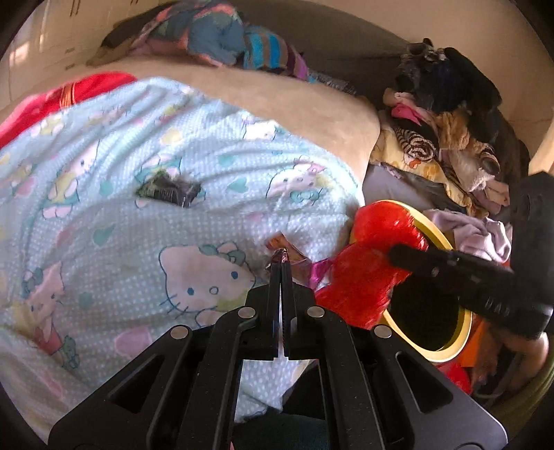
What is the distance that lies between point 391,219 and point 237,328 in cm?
14.4

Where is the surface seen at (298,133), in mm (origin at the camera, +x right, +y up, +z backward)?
(50, 200, -461)

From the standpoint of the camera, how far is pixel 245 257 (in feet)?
0.670

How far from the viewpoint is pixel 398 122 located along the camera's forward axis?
2.829 ft

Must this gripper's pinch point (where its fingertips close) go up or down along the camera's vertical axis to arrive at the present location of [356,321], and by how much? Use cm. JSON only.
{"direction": "down", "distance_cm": 4.0}

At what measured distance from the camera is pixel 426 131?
77.4 centimetres

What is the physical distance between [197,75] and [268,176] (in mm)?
673

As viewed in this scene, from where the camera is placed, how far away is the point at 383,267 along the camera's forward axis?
14.3cm

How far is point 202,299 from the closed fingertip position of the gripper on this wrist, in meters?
0.082

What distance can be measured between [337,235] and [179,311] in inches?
7.67

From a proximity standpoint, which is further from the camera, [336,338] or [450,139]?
[450,139]

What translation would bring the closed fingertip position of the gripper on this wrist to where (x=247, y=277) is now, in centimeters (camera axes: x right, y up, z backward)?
(-2.5, -1.4, -4.5)

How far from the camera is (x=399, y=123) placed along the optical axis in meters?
0.858

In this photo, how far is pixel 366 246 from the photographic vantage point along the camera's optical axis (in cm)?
15.5

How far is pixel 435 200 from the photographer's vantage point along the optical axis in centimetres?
87.8

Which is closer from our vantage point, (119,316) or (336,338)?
(336,338)

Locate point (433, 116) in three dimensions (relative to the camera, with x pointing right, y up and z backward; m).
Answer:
(0.730, 0.488, -0.707)

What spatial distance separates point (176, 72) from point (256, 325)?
929mm

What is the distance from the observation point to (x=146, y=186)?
0.228 metres

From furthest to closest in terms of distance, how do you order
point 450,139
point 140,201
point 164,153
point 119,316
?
point 450,139, point 164,153, point 140,201, point 119,316

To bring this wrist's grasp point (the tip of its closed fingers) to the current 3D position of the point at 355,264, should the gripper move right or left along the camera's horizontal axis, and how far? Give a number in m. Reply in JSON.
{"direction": "right", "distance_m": 0.059}

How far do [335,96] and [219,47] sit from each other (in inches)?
23.71

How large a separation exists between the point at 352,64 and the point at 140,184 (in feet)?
4.948

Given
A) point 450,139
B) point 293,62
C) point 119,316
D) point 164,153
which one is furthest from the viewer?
point 293,62

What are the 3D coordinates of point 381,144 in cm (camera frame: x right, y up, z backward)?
(50.1, 36.5, -88.7)

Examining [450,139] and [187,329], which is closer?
[187,329]

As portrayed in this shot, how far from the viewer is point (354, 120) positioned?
0.688 m
